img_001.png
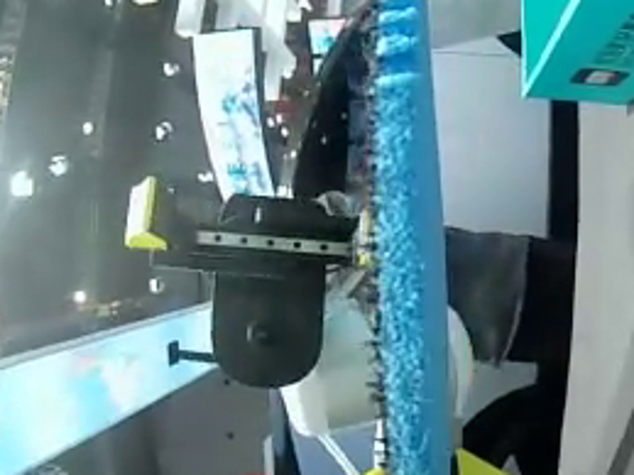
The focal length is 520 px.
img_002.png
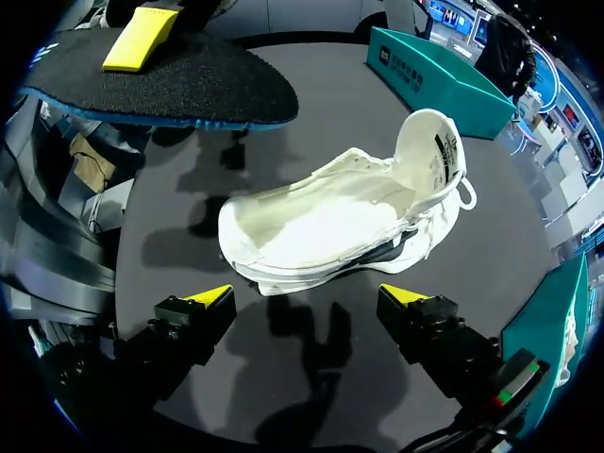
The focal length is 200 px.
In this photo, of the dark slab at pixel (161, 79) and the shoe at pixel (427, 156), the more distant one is the shoe.
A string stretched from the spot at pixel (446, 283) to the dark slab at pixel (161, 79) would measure 1 foot.
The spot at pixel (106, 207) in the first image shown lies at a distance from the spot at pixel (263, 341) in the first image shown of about 20 feet.
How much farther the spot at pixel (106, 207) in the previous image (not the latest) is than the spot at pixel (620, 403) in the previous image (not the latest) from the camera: 18 feet.
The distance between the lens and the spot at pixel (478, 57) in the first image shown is 8 feet.
